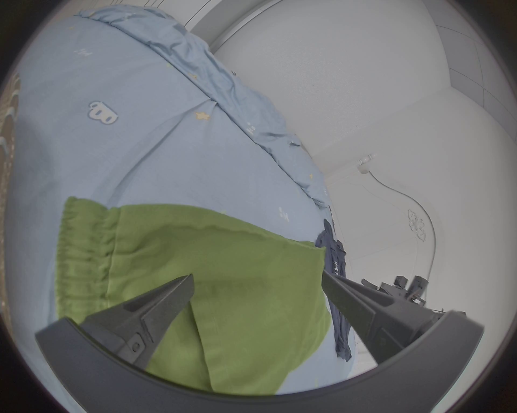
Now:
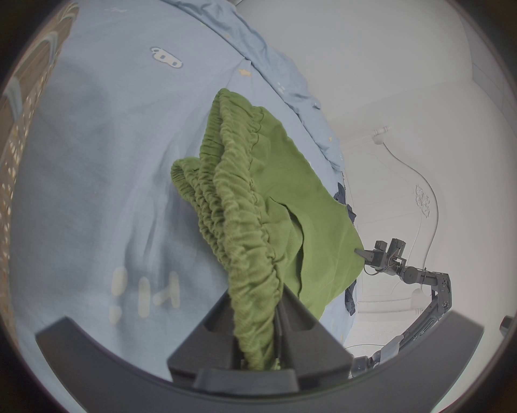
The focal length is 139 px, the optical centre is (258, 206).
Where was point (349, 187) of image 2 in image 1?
[338, 221]
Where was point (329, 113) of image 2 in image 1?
[313, 147]
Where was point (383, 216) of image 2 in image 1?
[375, 248]
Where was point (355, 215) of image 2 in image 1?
[344, 253]
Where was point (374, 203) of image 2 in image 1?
[365, 235]
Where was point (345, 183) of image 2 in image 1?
[334, 217]
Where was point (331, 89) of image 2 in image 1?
[313, 124]
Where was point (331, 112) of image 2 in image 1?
[315, 146]
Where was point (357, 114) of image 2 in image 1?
[341, 146]
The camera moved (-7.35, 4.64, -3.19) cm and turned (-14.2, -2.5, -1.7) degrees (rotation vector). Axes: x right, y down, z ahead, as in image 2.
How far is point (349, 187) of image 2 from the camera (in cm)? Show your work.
Match in image 1: (338, 221)
Lens distortion: too large to triangulate
Estimated depth ≈ 99.4 cm
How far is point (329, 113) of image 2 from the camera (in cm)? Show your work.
Match in image 1: (313, 147)
Lens distortion: too large to triangulate
Estimated depth ≈ 133.2 cm
